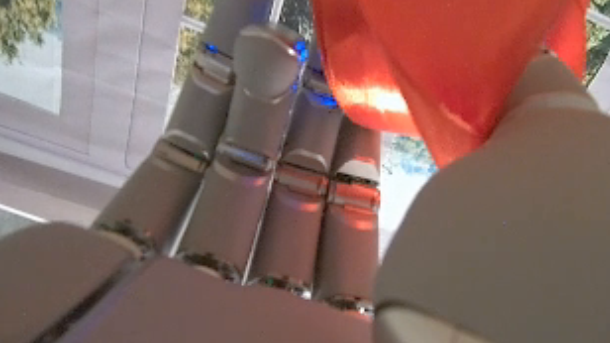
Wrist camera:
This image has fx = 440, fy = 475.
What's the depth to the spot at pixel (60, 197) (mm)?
787 millimeters
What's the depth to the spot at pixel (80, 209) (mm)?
794 millimeters
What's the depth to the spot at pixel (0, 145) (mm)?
753 millimeters
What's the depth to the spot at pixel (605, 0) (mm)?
551 millimeters
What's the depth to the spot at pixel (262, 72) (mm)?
114 millimeters
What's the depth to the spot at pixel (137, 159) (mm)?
734 millimeters
